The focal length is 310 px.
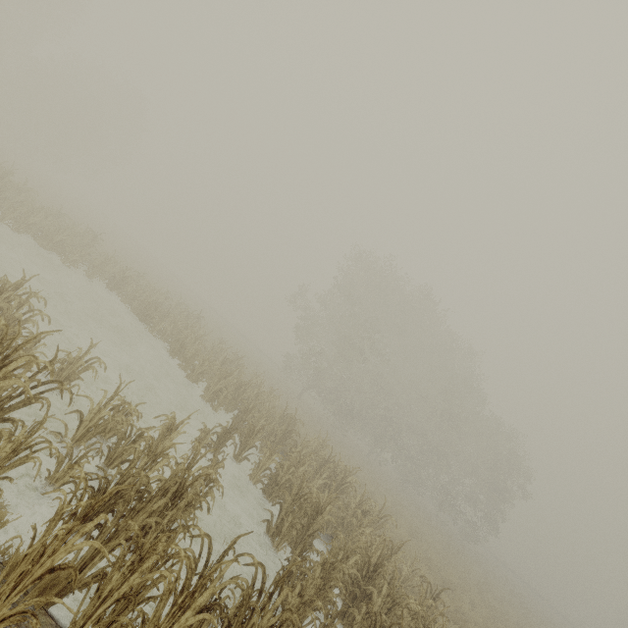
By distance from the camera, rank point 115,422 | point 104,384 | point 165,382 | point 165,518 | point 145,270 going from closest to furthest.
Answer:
point 165,518 → point 115,422 → point 104,384 → point 165,382 → point 145,270

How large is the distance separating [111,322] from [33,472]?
424 inches

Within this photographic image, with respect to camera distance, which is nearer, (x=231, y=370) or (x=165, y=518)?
(x=165, y=518)

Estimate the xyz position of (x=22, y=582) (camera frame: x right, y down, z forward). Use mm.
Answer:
(-2430, 2234, 2613)

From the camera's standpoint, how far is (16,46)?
30.8 meters

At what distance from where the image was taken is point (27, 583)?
107 inches

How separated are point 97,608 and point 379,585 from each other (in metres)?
6.47

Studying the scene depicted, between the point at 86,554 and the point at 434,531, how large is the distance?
87.1 ft

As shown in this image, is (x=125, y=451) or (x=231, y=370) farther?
(x=231, y=370)

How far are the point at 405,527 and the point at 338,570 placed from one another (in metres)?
12.8

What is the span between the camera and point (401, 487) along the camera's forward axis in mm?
31906

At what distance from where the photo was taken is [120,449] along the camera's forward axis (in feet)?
19.2

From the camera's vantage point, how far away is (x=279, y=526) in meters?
7.91

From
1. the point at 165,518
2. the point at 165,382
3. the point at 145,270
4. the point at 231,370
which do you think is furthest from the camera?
the point at 145,270

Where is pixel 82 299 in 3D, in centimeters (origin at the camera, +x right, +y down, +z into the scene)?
(-1069, -66, 1452)

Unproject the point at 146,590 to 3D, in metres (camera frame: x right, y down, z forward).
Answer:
(-1.94, 3.20, 3.64)

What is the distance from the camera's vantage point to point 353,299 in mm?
30109

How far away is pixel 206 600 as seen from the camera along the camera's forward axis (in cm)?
410

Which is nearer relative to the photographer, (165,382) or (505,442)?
(165,382)

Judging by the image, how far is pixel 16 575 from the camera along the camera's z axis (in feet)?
9.02

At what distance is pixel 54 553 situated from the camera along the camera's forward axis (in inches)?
109
